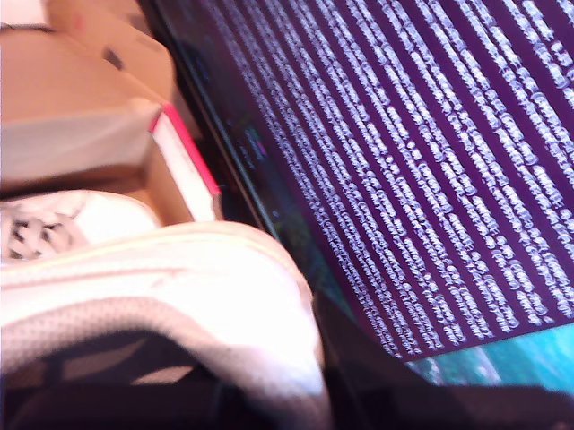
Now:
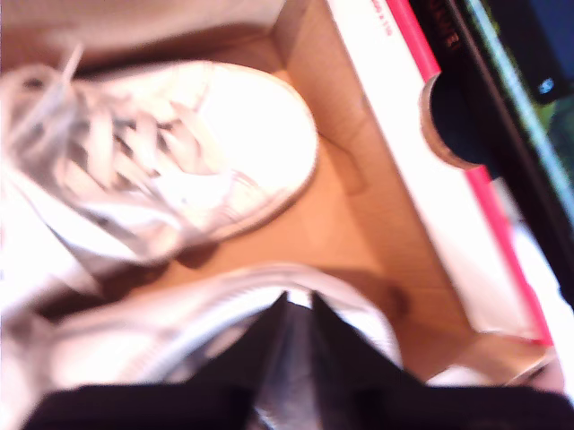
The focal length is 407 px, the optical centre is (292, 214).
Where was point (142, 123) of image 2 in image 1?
[32, 224]
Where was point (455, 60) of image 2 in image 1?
[233, 194]
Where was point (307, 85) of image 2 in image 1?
[159, 203]
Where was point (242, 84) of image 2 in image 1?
[108, 202]
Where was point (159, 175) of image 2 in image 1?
[39, 253]
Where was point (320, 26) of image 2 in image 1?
[163, 170]
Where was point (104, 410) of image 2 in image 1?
on the gripper
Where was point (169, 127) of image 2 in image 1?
[52, 227]
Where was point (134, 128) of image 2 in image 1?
[26, 226]
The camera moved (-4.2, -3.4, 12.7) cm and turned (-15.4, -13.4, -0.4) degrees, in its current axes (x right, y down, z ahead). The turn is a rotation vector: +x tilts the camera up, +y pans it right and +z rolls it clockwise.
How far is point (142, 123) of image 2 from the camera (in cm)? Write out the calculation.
Match in image 1: (32, 224)
Lens distortion: small
With the camera's turn undone = (32, 224) rotated by (15.4, 13.4, 0.4) degrees = (146, 116)
Parallax in y = 116 - 123 = -7 px, too small to triangulate
Depth ~ 16.1 cm
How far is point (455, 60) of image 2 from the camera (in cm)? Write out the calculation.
Match in image 1: (233, 194)
Lens distortion: small
With the camera's turn undone = (233, 194) rotated by (15.4, 13.4, 0.4) degrees = (329, 80)
Parallax in x = 329 - 455 = -126 px
Pixels from centre = 329 - 292 = 37 px
Depth = (focal length * move right - pixels from centre * move ahead) / parallax = (407 * (-4.2) - 37 * 12.7) / (-126) = (-1709.4 - 469.9) / (-126) = -2179.3 / (-126) = 17.3 cm
